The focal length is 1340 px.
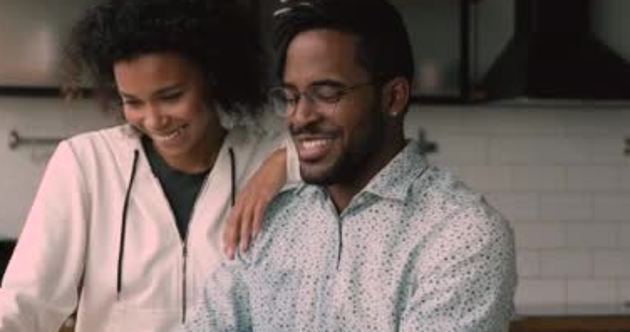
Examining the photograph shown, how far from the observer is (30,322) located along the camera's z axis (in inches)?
87.7

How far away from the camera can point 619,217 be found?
5210mm

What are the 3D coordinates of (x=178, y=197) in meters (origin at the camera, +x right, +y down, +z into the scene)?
(-0.26, 0.06, 2.49)

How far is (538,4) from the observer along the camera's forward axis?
4961 mm

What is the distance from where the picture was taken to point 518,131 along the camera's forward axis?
16.8 feet

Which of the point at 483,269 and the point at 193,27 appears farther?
the point at 193,27

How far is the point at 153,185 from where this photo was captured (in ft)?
8.09

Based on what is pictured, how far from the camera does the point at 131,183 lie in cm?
245

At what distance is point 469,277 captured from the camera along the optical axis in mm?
1877

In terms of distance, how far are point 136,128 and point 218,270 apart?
1.19 feet

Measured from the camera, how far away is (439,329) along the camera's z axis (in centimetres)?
185

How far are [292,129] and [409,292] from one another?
30 cm

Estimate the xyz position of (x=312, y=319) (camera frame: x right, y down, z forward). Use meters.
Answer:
(0.00, 0.24, 2.06)

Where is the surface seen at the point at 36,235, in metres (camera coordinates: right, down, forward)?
(-0.48, 0.12, 2.31)

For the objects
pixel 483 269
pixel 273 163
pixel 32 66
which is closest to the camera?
pixel 483 269

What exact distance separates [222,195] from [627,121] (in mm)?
3125

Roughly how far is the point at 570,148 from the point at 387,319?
335 cm

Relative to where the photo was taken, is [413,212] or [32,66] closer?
[413,212]

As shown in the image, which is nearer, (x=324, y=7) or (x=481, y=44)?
(x=324, y=7)

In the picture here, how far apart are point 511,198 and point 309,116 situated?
125 inches

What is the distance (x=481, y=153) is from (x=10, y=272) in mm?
3028

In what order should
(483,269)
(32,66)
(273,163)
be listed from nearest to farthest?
1. (483,269)
2. (273,163)
3. (32,66)

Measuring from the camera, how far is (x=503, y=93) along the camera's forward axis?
4827 millimetres
